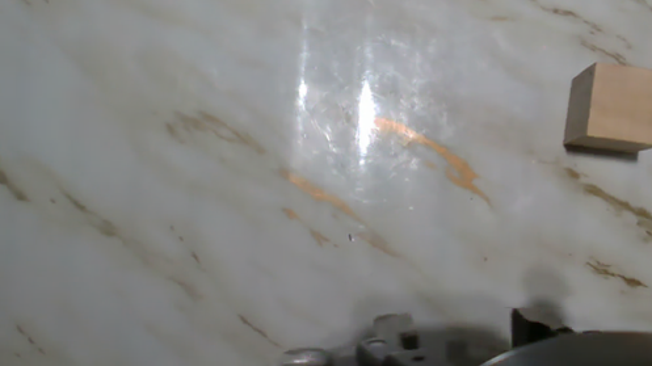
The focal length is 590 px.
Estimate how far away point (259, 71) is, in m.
0.438
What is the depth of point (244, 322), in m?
0.431
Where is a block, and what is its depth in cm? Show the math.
Pixel: (618, 106)
Edge pixels: (613, 150), (623, 66)
Apparent size = √((623 − 613)² + (150 − 66)²) = 85 px
True size ≈ 5.7 cm
Distance from the camera = focal length × true size / apparent size = 590 × 5.7 / 85 = 39.6 cm
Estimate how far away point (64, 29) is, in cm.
44.0
